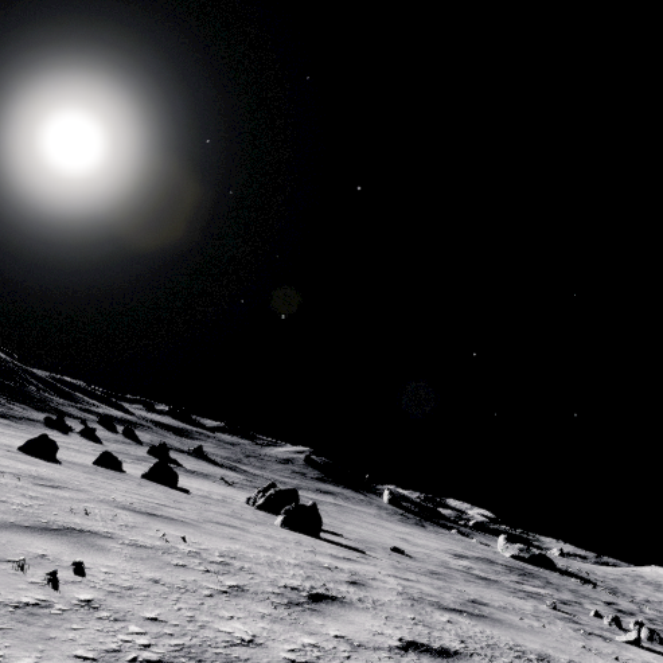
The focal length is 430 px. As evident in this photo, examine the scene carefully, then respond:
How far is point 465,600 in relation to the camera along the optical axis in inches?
243

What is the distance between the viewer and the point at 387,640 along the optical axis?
289 centimetres

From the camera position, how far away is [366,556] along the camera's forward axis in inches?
364

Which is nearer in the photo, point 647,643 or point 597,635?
point 597,635

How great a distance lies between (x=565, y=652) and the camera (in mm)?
4216

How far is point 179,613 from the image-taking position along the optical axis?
2.31m

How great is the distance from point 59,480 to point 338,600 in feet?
16.4

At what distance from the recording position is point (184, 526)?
5.51 meters

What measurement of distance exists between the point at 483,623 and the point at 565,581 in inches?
1527

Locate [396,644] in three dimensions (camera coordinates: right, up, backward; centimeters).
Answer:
(44, -215, -285)

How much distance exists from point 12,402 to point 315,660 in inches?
1930

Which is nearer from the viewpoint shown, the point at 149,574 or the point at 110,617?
the point at 110,617

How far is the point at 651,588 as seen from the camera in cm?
6513

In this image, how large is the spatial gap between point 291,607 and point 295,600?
0.81ft

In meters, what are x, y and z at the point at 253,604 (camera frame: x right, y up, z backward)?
(-0.52, -1.87, -2.87)

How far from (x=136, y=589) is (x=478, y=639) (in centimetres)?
300

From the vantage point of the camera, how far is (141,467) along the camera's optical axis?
78.0 feet

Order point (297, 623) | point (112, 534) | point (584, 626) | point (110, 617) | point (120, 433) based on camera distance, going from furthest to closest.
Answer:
point (120, 433) → point (584, 626) → point (112, 534) → point (297, 623) → point (110, 617)

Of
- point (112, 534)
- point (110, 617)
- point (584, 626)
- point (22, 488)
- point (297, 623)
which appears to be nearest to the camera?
point (110, 617)

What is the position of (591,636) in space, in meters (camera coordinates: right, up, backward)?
(3.85, -4.55, -6.12)

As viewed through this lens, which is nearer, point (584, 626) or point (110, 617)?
point (110, 617)

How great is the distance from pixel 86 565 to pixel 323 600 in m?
1.88

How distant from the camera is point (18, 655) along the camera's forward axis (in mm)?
1474
